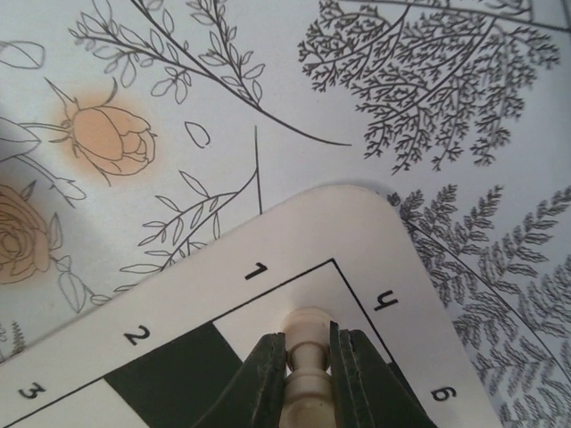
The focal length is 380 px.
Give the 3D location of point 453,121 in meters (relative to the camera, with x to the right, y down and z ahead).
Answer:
(0.040, -0.022, 0.088)

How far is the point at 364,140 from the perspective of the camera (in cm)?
9.0

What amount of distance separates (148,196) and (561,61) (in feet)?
0.34

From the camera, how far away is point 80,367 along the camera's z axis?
11.0 cm

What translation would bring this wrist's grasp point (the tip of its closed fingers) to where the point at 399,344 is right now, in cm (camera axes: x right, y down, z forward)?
(2.5, 0.2, 1.1)

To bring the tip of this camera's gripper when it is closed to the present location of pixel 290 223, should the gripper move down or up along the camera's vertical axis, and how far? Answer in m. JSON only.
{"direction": "up", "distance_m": 0.032}

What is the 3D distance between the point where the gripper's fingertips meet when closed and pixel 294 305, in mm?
14

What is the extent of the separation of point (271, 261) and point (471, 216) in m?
0.05

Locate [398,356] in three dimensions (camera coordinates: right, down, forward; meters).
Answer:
(0.032, 0.041, 0.107)

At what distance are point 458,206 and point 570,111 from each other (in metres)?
0.03

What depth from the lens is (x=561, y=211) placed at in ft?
0.31

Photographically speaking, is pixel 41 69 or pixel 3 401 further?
pixel 3 401

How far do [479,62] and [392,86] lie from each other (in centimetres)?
2.0

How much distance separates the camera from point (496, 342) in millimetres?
107

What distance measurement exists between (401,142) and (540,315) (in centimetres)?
6.6

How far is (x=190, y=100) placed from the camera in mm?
88

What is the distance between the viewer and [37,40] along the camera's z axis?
0.09 metres

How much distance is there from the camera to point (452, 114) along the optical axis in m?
0.09

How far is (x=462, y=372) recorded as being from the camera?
108mm

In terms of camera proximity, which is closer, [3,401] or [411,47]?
[411,47]

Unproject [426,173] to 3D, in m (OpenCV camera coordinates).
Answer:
(0.035, -0.010, 0.092)

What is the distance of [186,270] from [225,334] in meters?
0.02

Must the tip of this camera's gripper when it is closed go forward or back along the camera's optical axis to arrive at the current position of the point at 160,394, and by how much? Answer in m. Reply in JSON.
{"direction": "forward", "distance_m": 0.018}

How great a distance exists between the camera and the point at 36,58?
0.282 ft
